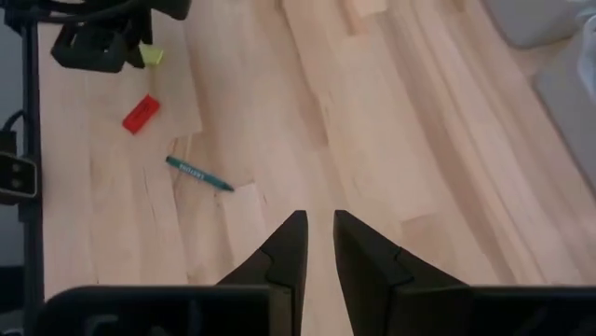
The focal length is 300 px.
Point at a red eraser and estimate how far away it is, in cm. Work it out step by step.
Position in the image: (147, 107)
Opposite edges: (127, 129), (155, 99)
Size in the image = sqrt((155 - 127)^2 + (129 - 99)^2) = 41 px
Real size ≈ 4.8 cm
Depth = focal length * real size / size in the image = 300 * 4.8 / 41 = 35.1 cm
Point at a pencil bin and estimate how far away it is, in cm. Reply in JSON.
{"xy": [535, 22], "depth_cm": 34.3}
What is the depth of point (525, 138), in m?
0.346
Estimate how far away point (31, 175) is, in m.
0.333
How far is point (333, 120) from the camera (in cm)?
36.0
